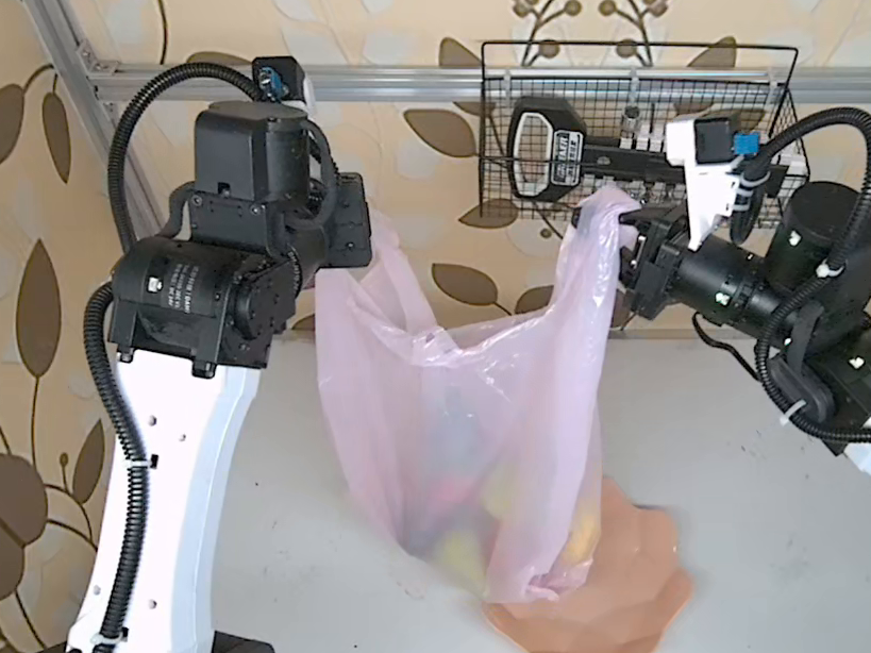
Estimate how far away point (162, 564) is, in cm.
42.4
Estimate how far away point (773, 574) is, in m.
0.96
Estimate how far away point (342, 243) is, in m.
0.59
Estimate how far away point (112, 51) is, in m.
0.93
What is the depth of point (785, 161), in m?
0.83
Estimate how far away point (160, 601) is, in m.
0.42
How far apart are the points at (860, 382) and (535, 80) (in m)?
0.58
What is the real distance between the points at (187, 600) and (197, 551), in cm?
2.8
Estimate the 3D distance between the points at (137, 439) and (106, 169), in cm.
21.7
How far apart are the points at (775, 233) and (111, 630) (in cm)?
47.1
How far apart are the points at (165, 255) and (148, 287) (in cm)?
2.1
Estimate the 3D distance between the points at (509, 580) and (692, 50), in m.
0.64
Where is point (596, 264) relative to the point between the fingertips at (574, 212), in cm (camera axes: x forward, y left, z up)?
-2.2, -1.5, -4.6
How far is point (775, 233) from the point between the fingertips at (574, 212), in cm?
17.2
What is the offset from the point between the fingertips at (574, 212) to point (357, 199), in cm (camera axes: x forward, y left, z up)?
-5.7, 16.3, -0.5
